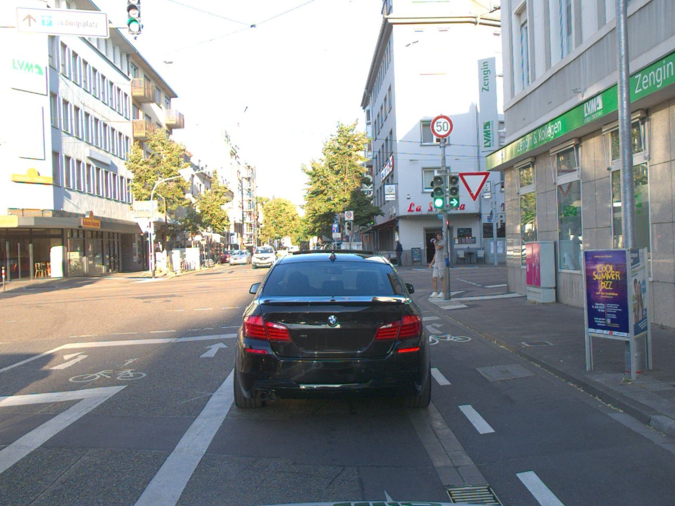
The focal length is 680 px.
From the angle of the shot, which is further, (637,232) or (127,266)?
(127,266)

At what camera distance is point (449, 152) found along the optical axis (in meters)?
46.8

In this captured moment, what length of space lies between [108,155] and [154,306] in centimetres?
3171

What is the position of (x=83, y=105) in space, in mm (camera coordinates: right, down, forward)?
(-15607, -8641, 42294)

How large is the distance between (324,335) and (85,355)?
5699 mm

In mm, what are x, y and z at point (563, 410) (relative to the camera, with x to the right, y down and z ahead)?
(2033, 1348, 6103)

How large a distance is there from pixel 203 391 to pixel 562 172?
1308 centimetres

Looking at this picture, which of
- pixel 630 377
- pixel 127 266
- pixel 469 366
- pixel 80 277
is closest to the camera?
pixel 630 377

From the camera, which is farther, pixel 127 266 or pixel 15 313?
pixel 127 266

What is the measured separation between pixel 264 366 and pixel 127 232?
1781 inches

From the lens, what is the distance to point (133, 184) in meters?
44.8

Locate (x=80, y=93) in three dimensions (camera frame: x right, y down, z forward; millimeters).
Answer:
(-15560, -9175, 41549)

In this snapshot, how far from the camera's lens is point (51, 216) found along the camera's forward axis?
3662cm

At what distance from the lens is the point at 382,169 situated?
5768cm

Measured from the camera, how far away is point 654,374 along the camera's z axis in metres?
6.88

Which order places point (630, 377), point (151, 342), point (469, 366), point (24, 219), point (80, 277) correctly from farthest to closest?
point (80, 277) → point (24, 219) → point (151, 342) → point (469, 366) → point (630, 377)

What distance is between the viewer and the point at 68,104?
3976cm

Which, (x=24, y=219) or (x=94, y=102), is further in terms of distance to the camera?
(x=94, y=102)

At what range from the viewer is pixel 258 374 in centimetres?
568

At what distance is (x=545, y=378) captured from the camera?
748cm

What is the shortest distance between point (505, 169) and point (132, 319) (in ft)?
35.2

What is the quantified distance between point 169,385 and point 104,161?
40.7 meters

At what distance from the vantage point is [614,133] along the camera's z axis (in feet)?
39.7
